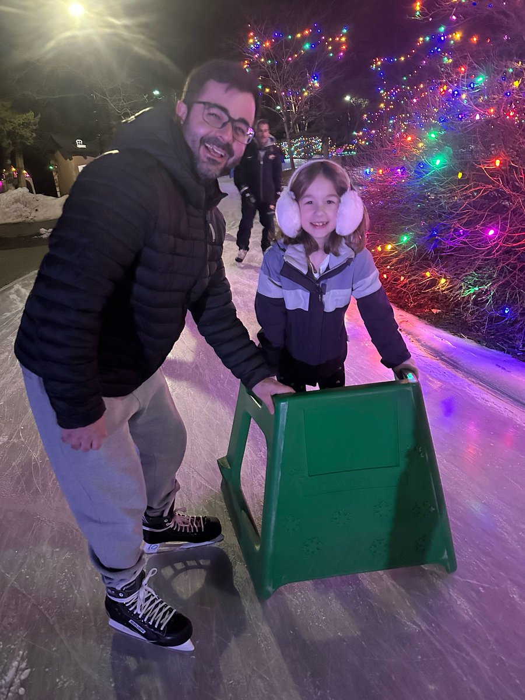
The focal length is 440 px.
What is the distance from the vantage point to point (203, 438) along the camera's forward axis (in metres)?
2.25

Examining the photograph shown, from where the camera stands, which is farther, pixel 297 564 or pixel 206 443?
pixel 206 443

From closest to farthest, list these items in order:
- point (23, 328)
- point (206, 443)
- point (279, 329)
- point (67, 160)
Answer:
point (23, 328)
point (279, 329)
point (206, 443)
point (67, 160)

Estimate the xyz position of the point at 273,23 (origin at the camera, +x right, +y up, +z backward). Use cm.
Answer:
(33, 995, -1349)

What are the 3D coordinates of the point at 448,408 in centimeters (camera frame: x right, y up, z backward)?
(101, -31, -239)

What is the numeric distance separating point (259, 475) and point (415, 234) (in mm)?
3250

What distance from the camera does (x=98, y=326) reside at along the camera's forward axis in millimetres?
955

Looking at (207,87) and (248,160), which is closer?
(207,87)

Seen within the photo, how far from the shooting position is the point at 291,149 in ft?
49.7

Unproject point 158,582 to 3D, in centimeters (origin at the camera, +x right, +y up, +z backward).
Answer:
(-36, -81, -154)

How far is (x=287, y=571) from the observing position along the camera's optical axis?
1398 millimetres

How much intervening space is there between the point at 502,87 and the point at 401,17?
10.9 m

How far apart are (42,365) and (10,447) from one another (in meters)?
1.57

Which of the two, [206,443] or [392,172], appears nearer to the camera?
[206,443]

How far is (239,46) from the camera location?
13.9m

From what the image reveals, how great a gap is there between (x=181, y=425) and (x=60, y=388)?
62 cm

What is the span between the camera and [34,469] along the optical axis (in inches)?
81.3

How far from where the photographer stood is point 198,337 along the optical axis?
135 inches

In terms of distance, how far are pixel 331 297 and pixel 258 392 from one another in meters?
0.47

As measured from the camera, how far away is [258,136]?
4918 mm

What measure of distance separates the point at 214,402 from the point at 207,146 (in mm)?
1700

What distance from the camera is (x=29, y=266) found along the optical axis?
6285mm

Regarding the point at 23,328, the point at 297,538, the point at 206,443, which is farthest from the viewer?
the point at 206,443
